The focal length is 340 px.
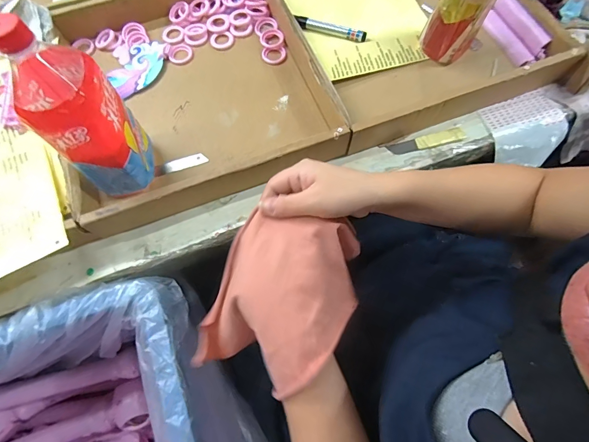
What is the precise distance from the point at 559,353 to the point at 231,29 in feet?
1.914

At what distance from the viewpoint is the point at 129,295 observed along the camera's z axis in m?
0.382

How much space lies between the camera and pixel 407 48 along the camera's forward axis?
1.735 feet

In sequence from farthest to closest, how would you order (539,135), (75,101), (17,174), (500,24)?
(500,24) → (539,135) → (17,174) → (75,101)

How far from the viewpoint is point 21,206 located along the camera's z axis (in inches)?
15.66

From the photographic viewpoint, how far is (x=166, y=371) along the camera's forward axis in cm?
36.0

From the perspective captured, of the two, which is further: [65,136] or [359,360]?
[359,360]

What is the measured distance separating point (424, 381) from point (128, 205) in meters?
0.352

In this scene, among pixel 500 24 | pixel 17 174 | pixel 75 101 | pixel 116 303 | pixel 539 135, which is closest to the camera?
pixel 75 101

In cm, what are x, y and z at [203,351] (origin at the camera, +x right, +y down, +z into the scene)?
(-10.4, 14.6, 37.9)

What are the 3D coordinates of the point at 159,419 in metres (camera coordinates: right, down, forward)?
(-0.142, 0.206, 0.349)

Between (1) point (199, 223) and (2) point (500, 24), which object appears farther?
(2) point (500, 24)

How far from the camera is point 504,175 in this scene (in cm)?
36.3

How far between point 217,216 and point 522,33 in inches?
20.84

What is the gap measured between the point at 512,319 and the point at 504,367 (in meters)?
0.042

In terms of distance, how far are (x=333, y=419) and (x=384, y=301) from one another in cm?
18.4

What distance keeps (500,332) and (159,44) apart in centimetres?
58.8

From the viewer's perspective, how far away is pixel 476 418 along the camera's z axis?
0.190 m

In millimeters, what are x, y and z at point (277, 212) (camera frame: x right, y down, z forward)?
(-17, -9, 339)

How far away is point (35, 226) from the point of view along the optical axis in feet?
1.261

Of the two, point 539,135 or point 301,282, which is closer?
point 301,282

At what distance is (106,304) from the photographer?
0.381 meters

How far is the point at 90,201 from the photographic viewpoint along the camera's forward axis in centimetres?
42.3
